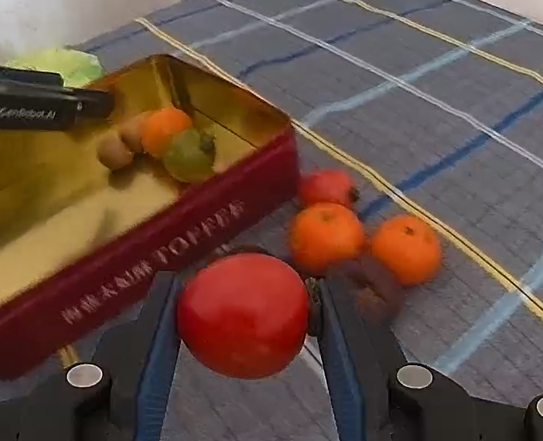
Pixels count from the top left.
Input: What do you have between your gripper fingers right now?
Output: I have a round, shiny red object that looks like a tomato or an apple between my fingers.
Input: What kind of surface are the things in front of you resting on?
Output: They are resting on a grey cloth with blue, white and yellow stripes.
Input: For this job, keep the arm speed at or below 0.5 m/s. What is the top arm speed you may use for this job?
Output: The top arm speed I may use is 0.5 m/s.
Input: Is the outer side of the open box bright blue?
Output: No, the outer side of the box is dark red.
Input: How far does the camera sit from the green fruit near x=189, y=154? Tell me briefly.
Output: Approximately 312 mm.
